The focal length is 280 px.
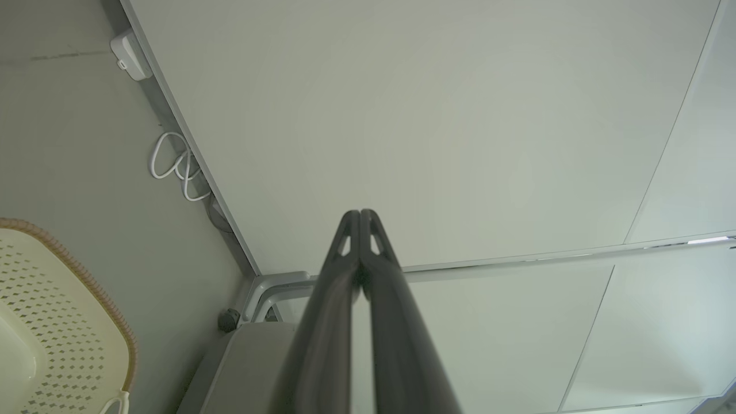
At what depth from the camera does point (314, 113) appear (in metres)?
0.660

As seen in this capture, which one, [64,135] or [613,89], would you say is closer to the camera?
[64,135]

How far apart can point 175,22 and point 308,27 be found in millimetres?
279

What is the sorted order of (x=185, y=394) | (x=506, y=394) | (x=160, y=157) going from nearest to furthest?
(x=185, y=394) → (x=160, y=157) → (x=506, y=394)

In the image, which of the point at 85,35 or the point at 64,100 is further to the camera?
the point at 85,35

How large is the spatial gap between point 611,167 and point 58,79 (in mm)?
1213

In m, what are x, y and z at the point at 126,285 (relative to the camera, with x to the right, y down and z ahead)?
(-0.494, 0.178, 0.553)

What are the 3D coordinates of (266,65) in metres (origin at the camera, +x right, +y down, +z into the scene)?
(-0.222, -0.291, 0.606)

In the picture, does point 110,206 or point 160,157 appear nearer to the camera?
point 110,206

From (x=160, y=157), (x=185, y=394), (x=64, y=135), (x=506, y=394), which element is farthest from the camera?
(x=506, y=394)

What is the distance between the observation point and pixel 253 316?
908mm

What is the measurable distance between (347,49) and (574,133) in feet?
1.875

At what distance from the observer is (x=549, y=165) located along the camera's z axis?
0.714 m

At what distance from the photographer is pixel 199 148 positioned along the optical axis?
71.1 cm

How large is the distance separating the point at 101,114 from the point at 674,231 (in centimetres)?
152.5

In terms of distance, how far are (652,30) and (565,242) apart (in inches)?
22.41

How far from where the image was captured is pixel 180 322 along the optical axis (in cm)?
68.2

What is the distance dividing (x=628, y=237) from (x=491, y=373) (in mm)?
791

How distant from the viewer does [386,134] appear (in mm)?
685

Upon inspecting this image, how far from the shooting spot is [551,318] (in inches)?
39.32

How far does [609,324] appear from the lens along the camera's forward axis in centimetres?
99.2

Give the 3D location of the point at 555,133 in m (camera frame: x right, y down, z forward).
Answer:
(0.451, -0.158, 0.668)

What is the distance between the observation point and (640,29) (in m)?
0.543
